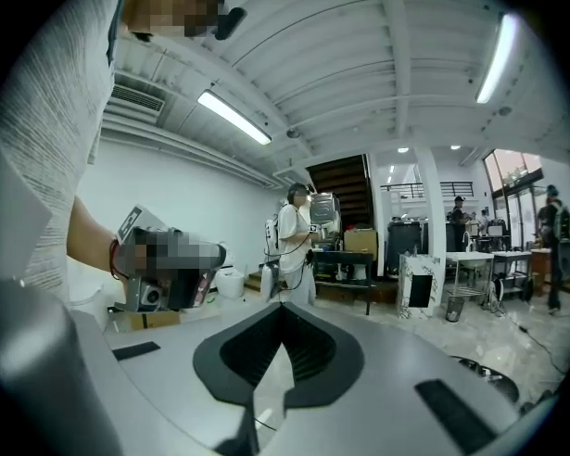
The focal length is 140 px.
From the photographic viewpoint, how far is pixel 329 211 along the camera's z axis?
2.698 meters

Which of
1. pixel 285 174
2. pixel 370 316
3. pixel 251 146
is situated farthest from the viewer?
pixel 285 174

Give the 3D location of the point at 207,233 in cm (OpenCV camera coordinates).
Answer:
(-147.9, 8.9, 244.1)

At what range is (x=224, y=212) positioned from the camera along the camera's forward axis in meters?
2.815

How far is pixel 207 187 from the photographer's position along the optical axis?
247.7 centimetres

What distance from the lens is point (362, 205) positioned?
3533 millimetres

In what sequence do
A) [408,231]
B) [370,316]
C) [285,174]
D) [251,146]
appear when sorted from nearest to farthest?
[370,316], [408,231], [251,146], [285,174]

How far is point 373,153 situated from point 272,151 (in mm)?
2041

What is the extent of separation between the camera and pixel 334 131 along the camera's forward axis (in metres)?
2.104

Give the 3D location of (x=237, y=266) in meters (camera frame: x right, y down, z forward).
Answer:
(-1.082, 0.876, 3.016)

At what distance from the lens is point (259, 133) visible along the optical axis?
5.850 ft

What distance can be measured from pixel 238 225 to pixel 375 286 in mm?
2993

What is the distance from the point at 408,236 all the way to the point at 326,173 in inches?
88.09

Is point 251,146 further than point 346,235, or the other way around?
point 251,146

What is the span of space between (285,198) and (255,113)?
3.274 m

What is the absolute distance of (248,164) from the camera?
3.257 metres

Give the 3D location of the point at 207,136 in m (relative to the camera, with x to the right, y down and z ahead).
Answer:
(-1.411, -1.678, 2.096)

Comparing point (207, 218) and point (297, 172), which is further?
point (297, 172)

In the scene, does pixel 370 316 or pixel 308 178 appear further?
pixel 308 178

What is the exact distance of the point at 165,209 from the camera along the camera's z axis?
5.926 feet

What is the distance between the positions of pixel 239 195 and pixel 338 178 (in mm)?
2459

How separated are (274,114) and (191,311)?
2.984m

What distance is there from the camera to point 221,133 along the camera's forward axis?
2.075 meters
